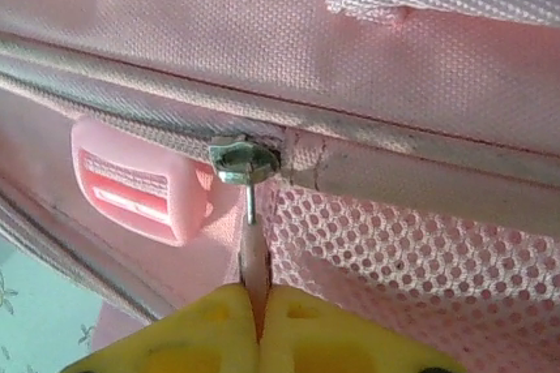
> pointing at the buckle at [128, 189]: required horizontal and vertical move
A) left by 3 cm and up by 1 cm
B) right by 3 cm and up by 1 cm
A)
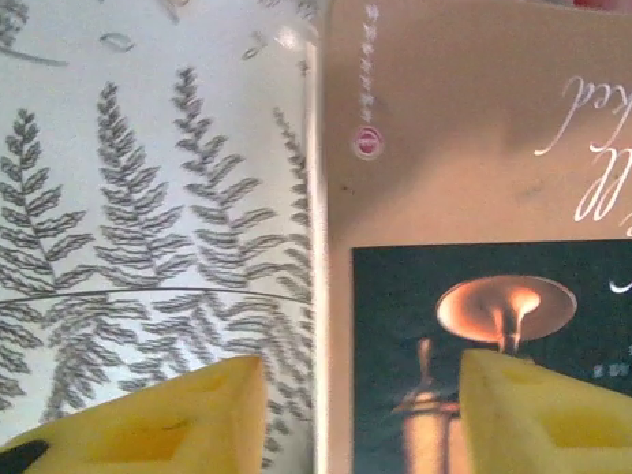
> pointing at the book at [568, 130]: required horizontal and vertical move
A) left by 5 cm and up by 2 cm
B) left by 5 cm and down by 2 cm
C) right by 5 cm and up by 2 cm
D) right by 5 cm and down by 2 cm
C)
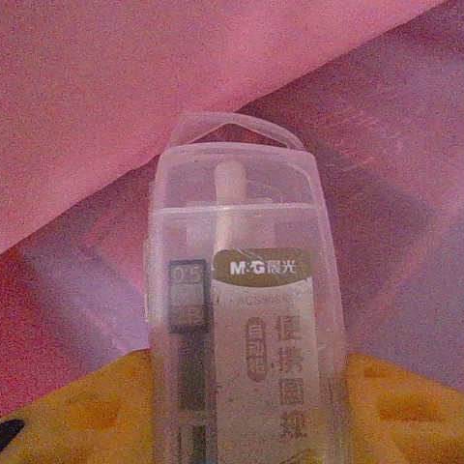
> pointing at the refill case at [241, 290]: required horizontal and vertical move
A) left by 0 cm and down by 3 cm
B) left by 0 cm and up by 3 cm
B)
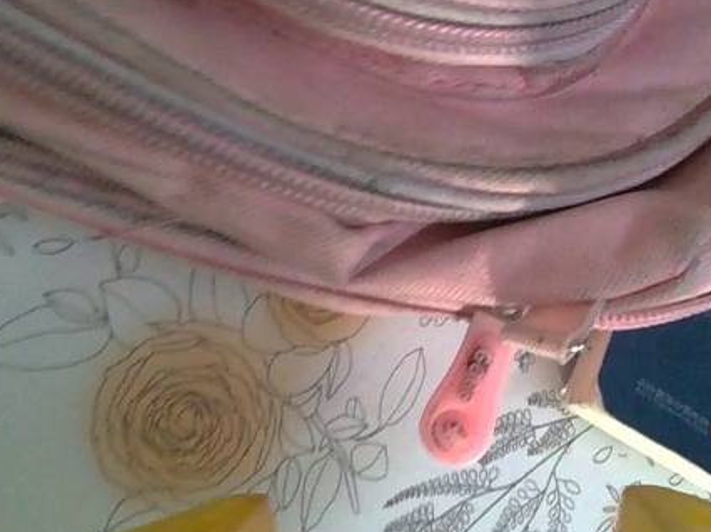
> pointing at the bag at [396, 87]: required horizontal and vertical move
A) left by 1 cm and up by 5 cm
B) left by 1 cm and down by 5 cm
A)
